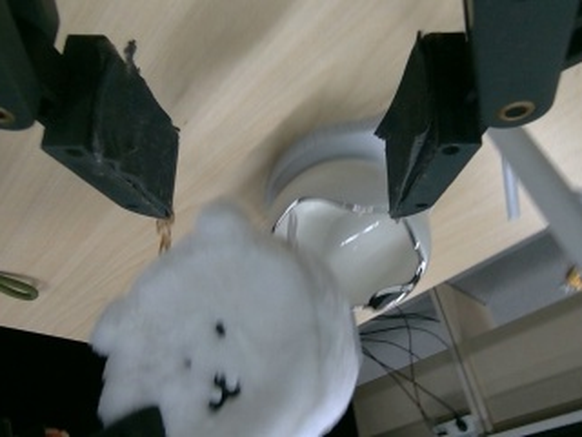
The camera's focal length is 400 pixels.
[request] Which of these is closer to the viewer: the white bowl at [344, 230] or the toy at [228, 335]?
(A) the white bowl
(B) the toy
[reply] B
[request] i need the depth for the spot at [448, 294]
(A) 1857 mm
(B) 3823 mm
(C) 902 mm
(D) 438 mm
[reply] A
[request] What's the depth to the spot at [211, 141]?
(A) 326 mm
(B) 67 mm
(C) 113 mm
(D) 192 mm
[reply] A
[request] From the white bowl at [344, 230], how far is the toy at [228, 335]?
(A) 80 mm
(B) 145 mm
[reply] B
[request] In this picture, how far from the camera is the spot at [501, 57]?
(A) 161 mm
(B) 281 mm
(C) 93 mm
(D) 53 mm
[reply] D
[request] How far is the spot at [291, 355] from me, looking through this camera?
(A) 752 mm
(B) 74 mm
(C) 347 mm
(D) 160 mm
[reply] D
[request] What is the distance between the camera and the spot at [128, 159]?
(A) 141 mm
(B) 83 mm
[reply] B
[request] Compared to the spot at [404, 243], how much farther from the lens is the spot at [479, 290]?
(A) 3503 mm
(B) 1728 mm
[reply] B
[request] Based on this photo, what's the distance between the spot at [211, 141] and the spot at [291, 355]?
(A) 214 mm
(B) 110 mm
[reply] A
